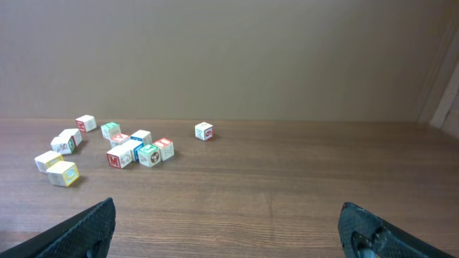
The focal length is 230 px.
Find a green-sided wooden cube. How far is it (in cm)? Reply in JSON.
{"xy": [148, 151], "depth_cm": 42.9}
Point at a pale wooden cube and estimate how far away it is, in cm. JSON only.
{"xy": [62, 173], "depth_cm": 37.4}
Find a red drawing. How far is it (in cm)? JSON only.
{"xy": [113, 160], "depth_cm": 42.8}
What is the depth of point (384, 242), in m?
0.07
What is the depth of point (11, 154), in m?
0.47
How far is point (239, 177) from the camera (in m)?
0.41
